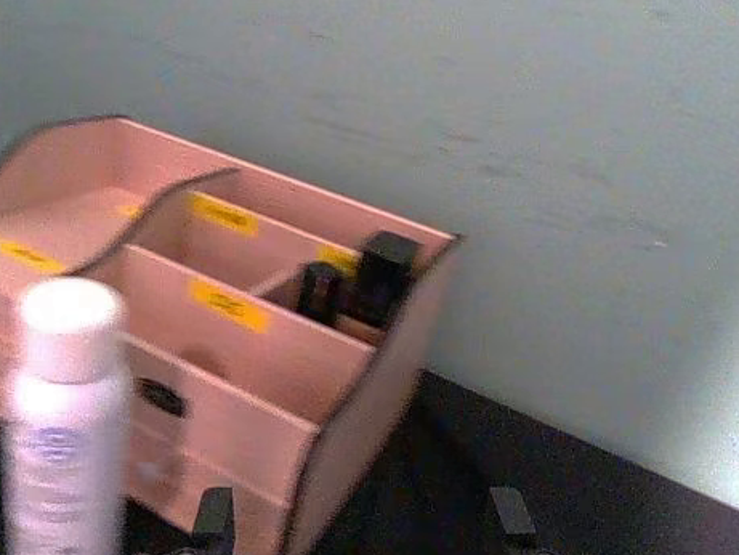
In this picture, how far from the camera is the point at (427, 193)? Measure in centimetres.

48.5 cm

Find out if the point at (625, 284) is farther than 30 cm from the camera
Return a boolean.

True

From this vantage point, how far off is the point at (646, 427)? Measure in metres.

0.471 m

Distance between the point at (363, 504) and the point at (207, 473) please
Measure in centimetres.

9.9 cm

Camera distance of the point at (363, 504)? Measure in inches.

14.1 in

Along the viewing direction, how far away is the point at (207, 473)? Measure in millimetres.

306 mm

